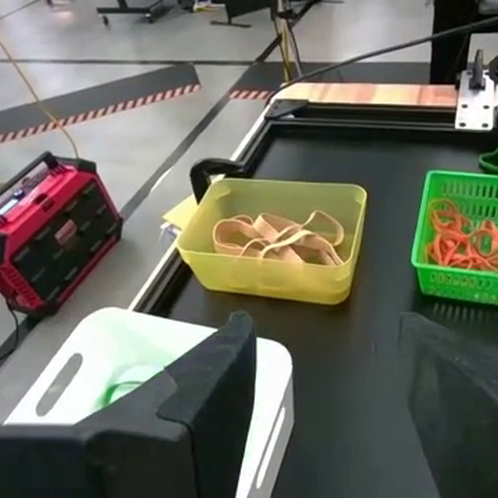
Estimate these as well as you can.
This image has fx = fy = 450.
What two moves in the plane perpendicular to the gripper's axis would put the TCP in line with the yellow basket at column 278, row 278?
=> Left 2.0 cm, down 12.4 cm
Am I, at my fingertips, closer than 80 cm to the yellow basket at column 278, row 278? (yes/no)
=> Yes
